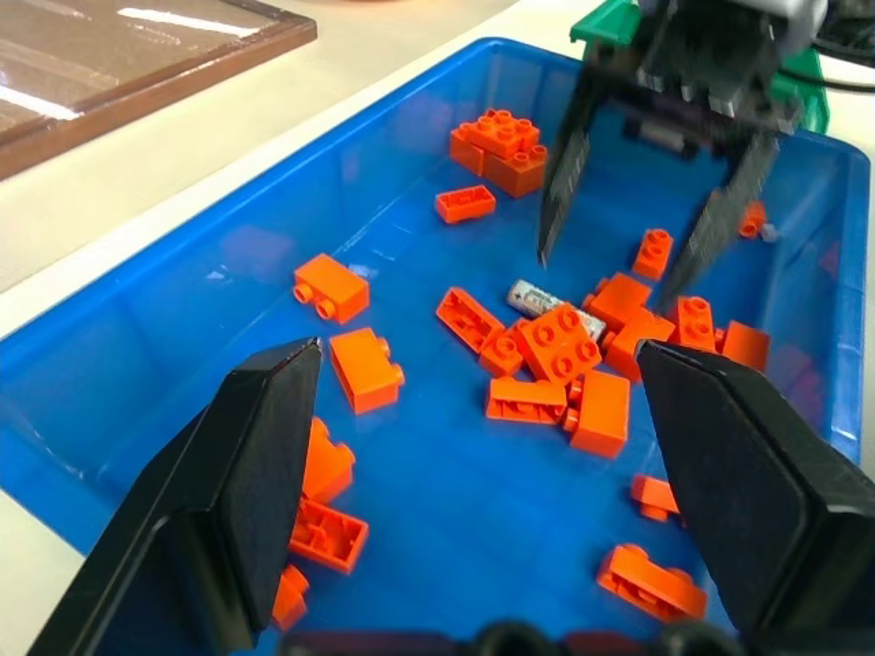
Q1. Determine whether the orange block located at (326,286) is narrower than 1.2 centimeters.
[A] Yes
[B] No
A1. B

